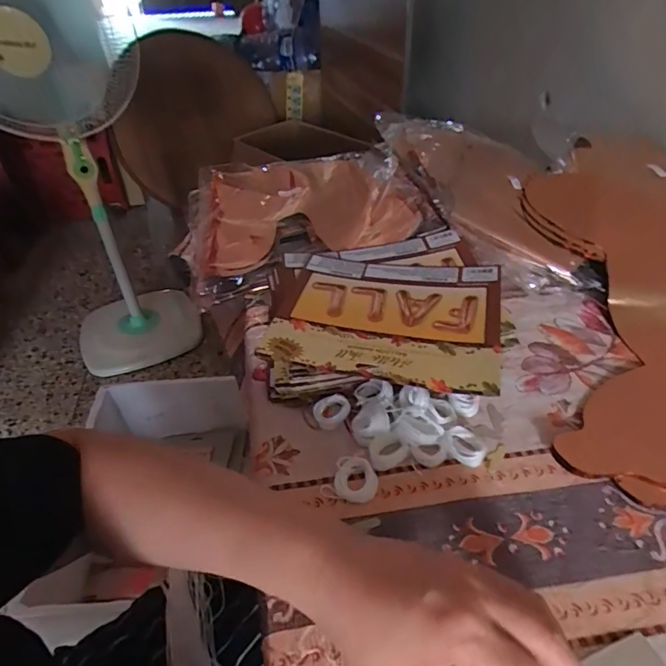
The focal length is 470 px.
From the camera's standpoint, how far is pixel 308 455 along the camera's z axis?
0.364 meters

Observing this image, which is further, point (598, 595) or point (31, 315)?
point (31, 315)

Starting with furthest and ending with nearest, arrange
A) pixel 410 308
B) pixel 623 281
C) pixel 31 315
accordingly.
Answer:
1. pixel 31 315
2. pixel 623 281
3. pixel 410 308

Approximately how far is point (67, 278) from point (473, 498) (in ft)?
5.472

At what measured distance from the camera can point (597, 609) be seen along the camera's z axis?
0.279m

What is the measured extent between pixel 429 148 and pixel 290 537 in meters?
0.503

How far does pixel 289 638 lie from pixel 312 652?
0.051 feet

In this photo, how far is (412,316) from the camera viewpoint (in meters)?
0.420

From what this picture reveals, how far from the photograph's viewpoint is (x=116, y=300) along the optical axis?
60.98 inches

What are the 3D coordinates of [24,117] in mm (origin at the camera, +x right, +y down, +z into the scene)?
(-594, -415, 900)

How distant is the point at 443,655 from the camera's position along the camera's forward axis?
0.217 meters

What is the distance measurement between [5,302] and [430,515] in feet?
5.275

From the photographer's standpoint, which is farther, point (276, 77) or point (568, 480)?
point (276, 77)

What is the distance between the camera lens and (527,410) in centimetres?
39.1

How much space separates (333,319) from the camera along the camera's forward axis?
422 mm

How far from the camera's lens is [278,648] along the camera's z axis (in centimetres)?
27.0

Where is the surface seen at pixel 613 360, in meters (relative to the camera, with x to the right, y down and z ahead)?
(0.256, 0.026, 0.427)

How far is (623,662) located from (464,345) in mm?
221

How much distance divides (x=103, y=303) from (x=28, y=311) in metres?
0.223

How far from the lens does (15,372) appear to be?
4.395 ft

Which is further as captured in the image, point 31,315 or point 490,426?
point 31,315

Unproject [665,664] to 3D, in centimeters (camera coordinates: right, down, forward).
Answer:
(18.3, 18.3, 25.8)

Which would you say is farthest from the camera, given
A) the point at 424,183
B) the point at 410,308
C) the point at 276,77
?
the point at 276,77
